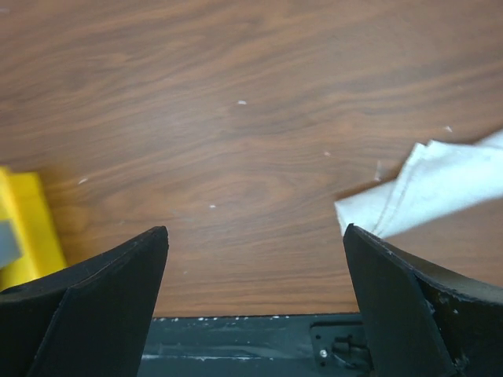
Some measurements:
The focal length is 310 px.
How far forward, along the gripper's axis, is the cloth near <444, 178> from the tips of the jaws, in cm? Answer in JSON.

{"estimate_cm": 12.7}

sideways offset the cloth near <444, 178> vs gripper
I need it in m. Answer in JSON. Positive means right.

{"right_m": 0.189}

